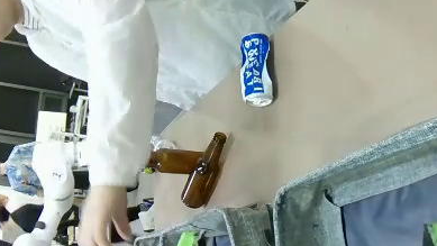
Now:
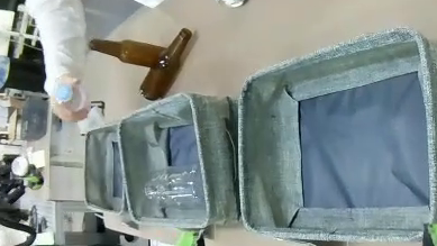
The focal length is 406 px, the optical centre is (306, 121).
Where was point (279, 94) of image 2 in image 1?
[318, 201]
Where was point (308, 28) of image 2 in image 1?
[342, 123]
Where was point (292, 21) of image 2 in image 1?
[325, 117]
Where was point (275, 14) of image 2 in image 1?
[306, 110]
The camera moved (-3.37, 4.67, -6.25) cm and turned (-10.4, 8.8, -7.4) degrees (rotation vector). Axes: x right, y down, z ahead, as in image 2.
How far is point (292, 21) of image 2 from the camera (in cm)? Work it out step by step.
Same point in image 1: (325, 117)
Lens distortion: small
Without the rotation = (325, 117) rotated by (10.4, -8.8, 7.4) degrees = (267, 41)
Parallax in x = 267 - 292 = -25 px
Pixels from centre = 267 - 306 = -39 px
Depth = (focal length * move right - pixels from centre * move ahead) / parallax = (406 * (-3.37) - (-39) * (-6.25)) / (-25) = (-1368.22 - 243.75) / (-25) = -1611.97 / (-25) = 64.5 cm
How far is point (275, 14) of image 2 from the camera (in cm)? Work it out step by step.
Same point in image 1: (306, 110)
Lens distortion: small
Without the rotation = (306, 110) rotated by (10.4, -8.8, 7.4) degrees = (249, 31)
Parallax in x = 249 - 275 = -26 px
Pixels from centre = 249 - 306 = -57 px
Depth = (focal length * move right - pixels from centre * move ahead) / parallax = (406 * (-3.37) - (-57) * (-6.25)) / (-26) = (-1368.22 - 356.25) / (-26) = -1724.47 / (-26) = 66.3 cm
